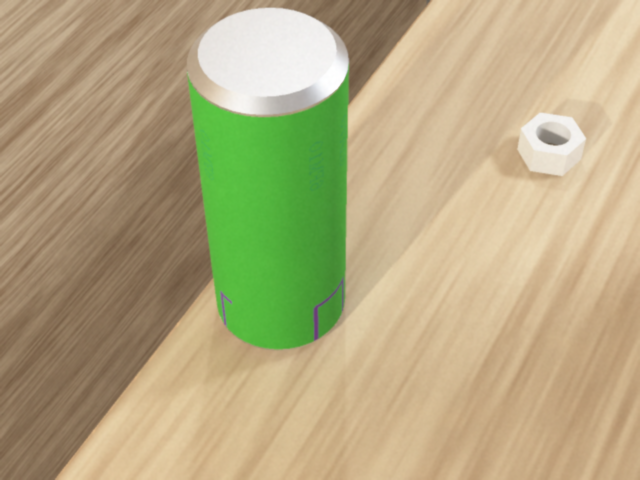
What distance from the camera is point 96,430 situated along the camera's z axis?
16.49 inches

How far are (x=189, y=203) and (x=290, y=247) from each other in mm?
552

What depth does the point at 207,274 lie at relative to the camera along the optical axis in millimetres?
1020

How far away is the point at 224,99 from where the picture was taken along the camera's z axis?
0.345 metres

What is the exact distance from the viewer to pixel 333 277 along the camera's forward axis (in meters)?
0.421

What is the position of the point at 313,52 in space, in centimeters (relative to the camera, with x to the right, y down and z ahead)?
(-0.2, -6.1, 35.7)

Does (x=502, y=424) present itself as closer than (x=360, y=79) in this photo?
Yes

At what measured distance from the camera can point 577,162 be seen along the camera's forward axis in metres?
0.511

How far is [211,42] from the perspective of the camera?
360 millimetres

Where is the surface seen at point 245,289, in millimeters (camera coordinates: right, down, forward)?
(-28, 19, 413)

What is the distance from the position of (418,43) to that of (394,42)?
694 millimetres

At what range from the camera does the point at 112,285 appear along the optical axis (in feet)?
2.835

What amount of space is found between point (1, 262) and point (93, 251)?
4.26 inches

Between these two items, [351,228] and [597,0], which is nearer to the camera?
[351,228]

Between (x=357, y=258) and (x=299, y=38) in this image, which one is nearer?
(x=299, y=38)

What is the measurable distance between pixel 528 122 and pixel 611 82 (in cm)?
6.7

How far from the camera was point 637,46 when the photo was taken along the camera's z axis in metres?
0.567

